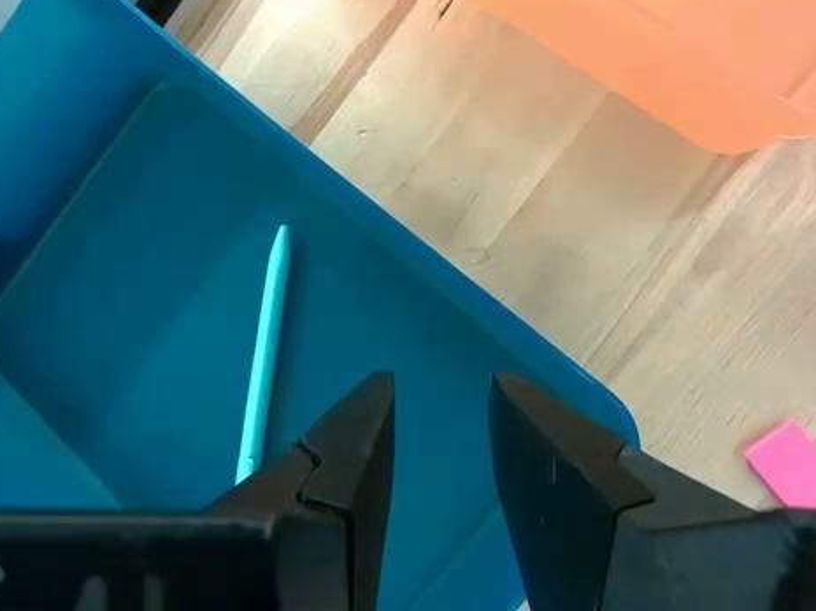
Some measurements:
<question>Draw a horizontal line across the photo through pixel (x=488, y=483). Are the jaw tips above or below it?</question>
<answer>above</answer>
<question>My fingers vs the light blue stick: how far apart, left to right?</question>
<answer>6.0 centimeters to the left</answer>
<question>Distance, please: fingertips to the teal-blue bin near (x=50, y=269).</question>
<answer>approximately 23.9 centimeters</answer>
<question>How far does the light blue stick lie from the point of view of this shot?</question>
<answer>approximately 23.8 centimeters</answer>
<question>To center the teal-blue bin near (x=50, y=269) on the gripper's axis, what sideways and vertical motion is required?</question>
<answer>17.6 centimeters to the left, then 2.2 centimeters down</answer>
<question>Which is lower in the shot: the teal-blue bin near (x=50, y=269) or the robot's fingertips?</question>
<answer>the robot's fingertips</answer>
